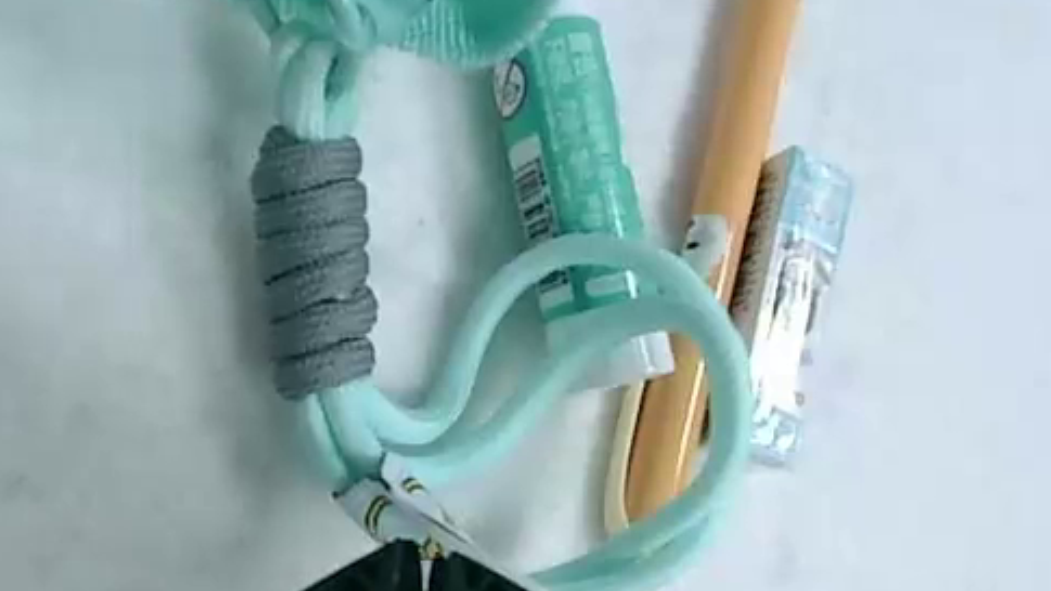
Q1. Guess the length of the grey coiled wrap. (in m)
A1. 0.033 m

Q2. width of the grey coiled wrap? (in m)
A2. 0.015 m

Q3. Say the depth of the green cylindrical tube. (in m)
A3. 0.149 m

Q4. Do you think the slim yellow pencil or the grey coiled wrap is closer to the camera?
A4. the grey coiled wrap

